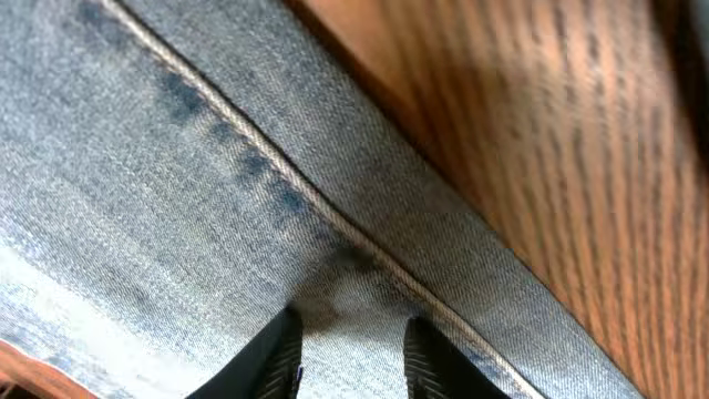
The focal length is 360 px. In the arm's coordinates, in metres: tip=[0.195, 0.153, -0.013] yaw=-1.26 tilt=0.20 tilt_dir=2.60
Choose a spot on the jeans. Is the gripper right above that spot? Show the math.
Jeans: pixel (219, 194)
Spot straight below the gripper: (351, 327)
Error right in the image: about -0.028 m
Error up in the image: about 0.040 m
Image right, in the arm's axes = (cos(yaw), sin(yaw)) = (cos(-1.26), sin(-1.26)) = (0.306, -0.952)
Image up, in the arm's axes = (-sin(yaw), cos(yaw)) = (0.952, 0.306)
Move = error right * image right + error up * image up = -0.028 * (0.306, -0.952) + 0.040 * (0.952, 0.306) = (0.030, 0.039) m
Target = tip + move = (0.195, 0.153) + (0.030, 0.039) = (0.225, 0.192) m
Distance to move = sqrt(0.030^2 + 0.039^2) = 0.049 m
Lined up (within 0.02 m)? 0.049 >= 0.02, so no
